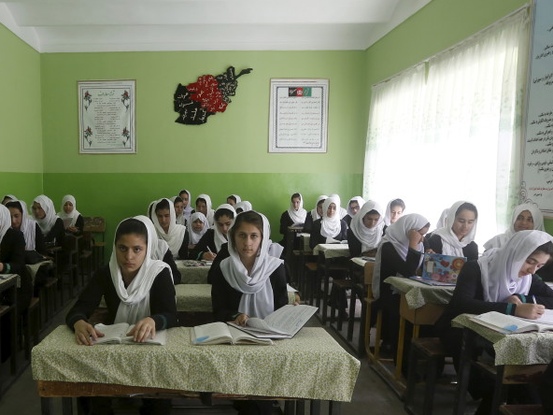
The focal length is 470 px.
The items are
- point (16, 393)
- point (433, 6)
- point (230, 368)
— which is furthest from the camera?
point (433, 6)

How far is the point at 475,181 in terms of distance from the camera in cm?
466

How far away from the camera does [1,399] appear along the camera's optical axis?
277 cm

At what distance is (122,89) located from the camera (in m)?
7.68

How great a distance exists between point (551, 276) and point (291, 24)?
5468 mm

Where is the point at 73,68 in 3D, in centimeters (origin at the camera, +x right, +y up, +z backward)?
(-337, 229, -756)

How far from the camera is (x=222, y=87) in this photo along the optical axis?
7.87 meters

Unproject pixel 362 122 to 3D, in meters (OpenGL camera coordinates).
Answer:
(1.38, 1.37, -8.08)

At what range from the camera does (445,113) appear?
208 inches

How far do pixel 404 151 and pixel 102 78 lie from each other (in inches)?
193

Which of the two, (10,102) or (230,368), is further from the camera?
(10,102)

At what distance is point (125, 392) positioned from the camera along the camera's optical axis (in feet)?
5.39

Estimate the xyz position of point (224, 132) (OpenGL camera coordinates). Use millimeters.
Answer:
(-899, 1256, -7948)

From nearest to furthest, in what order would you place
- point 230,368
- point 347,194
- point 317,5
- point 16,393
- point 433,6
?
point 230,368 < point 16,393 < point 433,6 < point 317,5 < point 347,194

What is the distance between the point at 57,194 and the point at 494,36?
6.50 meters

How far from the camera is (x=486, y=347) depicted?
244 centimetres

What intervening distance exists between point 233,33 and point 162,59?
125cm

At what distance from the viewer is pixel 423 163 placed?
18.8ft

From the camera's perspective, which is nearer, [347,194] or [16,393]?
[16,393]

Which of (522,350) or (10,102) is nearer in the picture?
(522,350)

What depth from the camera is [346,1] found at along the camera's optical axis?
6861mm

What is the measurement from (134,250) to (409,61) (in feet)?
17.2

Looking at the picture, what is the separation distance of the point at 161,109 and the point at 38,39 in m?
2.23
